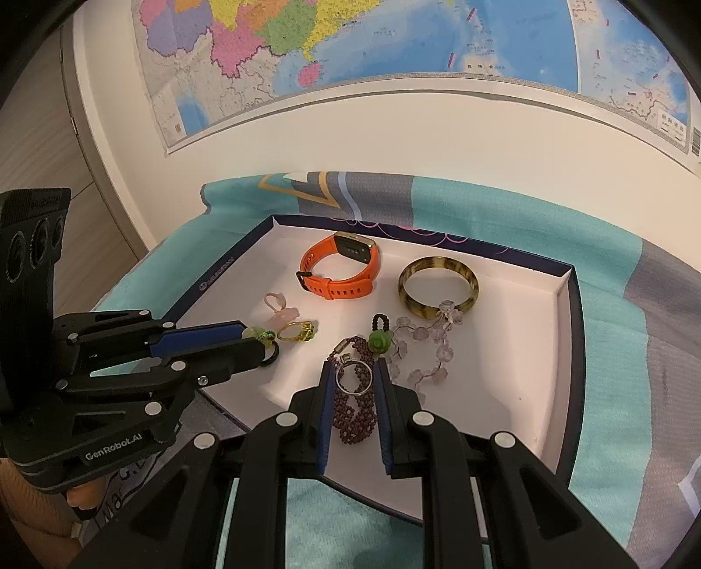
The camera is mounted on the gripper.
Is the surface at x=288, y=463 or is the surface at x=249, y=149 the farther one from the camera?
(a) the surface at x=249, y=149
(b) the surface at x=288, y=463
Answer: (a)
which one closer to camera, the surface at x=373, y=498 or the surface at x=205, y=251?
(a) the surface at x=373, y=498
(b) the surface at x=205, y=251
Answer: (a)
Give me the depth of the surface at x=182, y=335.
(a) 18 cm
(b) 12 cm
(c) 8 cm
Answer: (b)
In this picture, how far from the camera is the surface at x=419, y=397?
(a) 14 cm
(b) 7 cm
Answer: (a)
